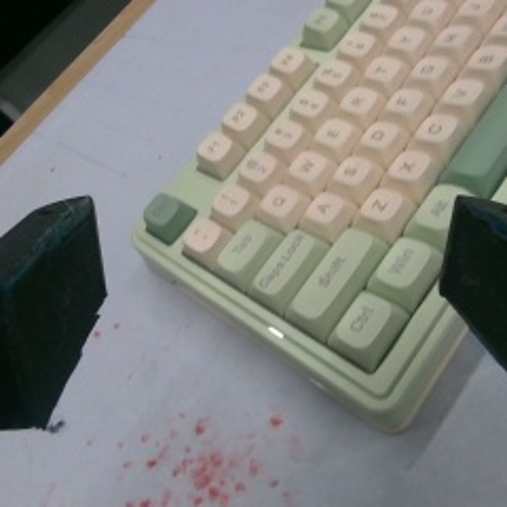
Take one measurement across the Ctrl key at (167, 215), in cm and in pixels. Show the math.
Real size: about 1.9 cm
Opposite edges: (154, 236), (177, 201)
Apparent size = sqrt((177 - 154)^2 + (236 - 201)^2) = 42 px
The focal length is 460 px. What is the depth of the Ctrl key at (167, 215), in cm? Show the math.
Distance = focal length * real size / apparent size = 460 * 1.9 / 42 = 20.8 cm
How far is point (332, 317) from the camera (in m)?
0.152
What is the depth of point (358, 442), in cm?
15.4
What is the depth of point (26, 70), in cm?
148.8
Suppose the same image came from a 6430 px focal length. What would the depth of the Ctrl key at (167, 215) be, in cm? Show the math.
Distance = focal length * real size / apparent size = 6430 * 1.9 / 42 = 290.9 cm
